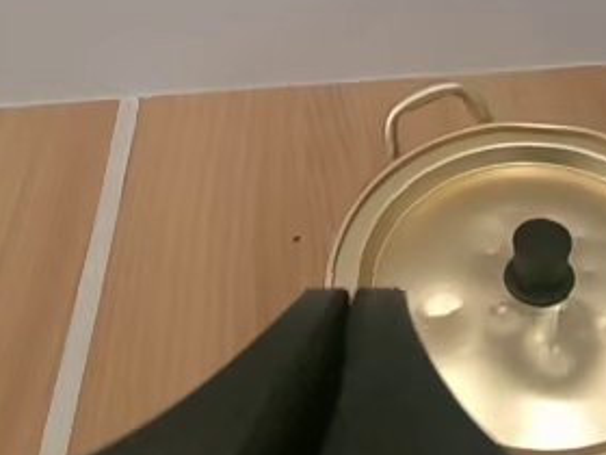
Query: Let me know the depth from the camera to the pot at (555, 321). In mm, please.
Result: About 320 millimeters
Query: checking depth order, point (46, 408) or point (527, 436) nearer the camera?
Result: Point (527, 436)
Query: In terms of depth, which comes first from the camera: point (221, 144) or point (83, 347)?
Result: Point (83, 347)
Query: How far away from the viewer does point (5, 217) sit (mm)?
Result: About 500 millimeters
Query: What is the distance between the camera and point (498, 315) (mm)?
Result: About 326 millimeters
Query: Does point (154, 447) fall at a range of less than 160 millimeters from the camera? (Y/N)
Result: Y
